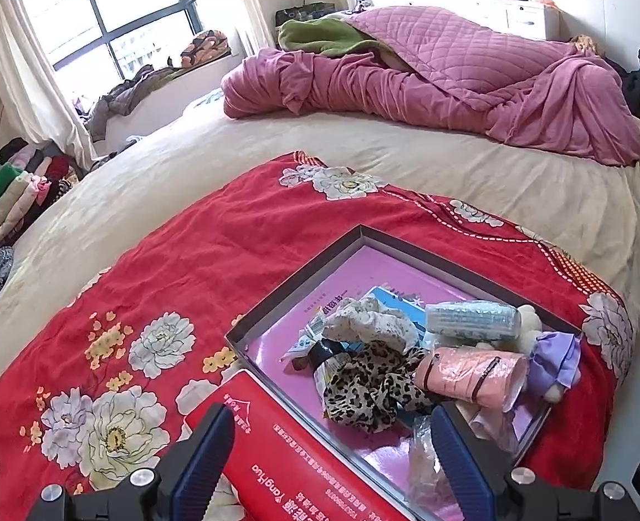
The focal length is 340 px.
<question>Can you tell how far the red flat package at 306,485 is from the camera? Report lengths in inches.</question>
<answer>7.1</answer>
<question>Taking depth into account, what's the distance between the bunched pink quilt at 450,74 and the purple floor at 288,329? Report lengths in inches.</question>
<answer>27.7</answer>
<question>Depth comparison between the pink roll at 471,378 and the pale blue roll at 471,319: which is farther?</question>
<answer>pale blue roll</answer>
<question>Give me the range from the camera to the leopard-print scrunchie at 372,391. Report lengths in inches.</question>
<answer>10.3</answer>
<question>what depth is the bunched pink quilt at 450,74 at
Report lengths in inches.</question>
<answer>27.0</answer>
